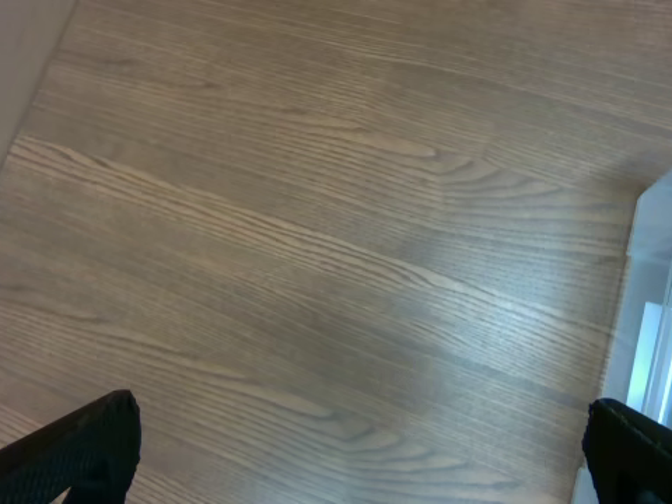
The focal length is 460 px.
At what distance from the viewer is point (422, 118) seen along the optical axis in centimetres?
47.7

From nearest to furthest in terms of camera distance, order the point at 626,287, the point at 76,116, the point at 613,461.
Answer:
the point at 613,461 → the point at 626,287 → the point at 76,116

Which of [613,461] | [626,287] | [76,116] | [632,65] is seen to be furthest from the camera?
[76,116]

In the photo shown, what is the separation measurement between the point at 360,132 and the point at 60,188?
0.345m

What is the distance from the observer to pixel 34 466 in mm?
69

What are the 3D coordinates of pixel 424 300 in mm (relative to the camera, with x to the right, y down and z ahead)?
(89, 48, 448)

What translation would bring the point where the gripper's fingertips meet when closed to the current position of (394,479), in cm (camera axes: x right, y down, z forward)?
(5.0, 18.2, 33.2)

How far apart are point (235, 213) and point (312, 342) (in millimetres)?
160

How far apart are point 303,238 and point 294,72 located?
18.9 centimetres

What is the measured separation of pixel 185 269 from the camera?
49.4cm

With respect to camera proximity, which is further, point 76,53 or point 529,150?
point 76,53

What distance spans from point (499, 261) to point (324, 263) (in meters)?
0.176

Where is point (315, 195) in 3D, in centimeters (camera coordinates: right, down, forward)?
(-2.0, -6.0, 48.3)

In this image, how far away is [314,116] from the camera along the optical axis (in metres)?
0.497

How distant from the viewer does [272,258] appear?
1.576 ft

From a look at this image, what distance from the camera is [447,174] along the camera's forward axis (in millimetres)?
464

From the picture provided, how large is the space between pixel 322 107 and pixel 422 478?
0.391 metres

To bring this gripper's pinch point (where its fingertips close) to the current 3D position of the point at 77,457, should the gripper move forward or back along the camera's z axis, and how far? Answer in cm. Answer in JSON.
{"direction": "back", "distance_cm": 1.7}

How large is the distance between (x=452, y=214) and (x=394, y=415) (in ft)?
0.676

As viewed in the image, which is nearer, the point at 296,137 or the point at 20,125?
the point at 296,137

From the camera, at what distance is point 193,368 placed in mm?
475

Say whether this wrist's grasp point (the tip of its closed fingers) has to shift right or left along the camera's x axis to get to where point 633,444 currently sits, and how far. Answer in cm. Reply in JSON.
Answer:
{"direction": "right", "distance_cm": 4.6}

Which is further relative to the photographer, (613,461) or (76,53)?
(76,53)

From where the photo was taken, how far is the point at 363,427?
0.439m

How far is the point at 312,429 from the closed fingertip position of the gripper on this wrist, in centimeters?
37.9

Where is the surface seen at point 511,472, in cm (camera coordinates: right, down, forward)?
(16.4, 20.5, 41.0)

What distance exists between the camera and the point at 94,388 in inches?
19.28
